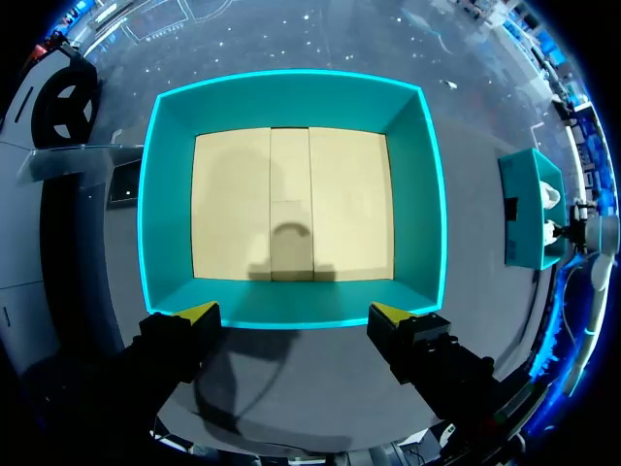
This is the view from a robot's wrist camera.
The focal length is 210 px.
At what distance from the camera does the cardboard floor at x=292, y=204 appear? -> 331 mm
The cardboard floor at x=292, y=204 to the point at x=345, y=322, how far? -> 203 mm
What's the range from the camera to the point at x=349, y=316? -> 208 mm
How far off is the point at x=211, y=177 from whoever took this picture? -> 324 mm
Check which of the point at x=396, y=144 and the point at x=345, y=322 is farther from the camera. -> The point at x=396, y=144
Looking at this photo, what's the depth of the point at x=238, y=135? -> 323 mm
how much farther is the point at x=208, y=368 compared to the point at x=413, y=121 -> 103 mm
